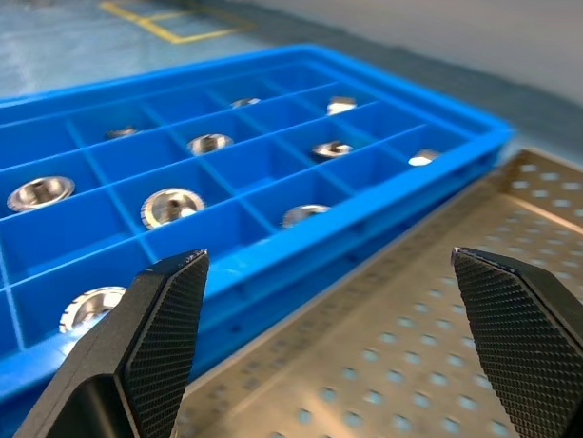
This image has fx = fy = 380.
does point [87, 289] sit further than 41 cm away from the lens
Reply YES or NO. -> NO.
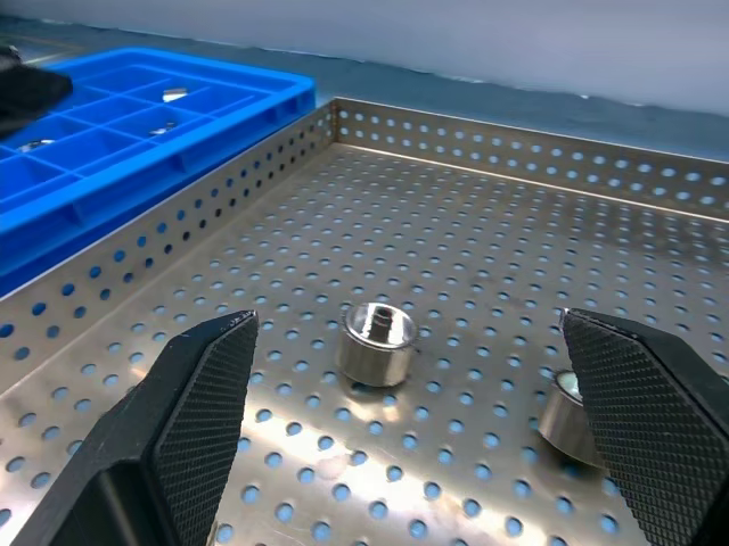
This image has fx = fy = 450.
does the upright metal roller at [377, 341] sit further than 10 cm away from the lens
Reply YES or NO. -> YES.
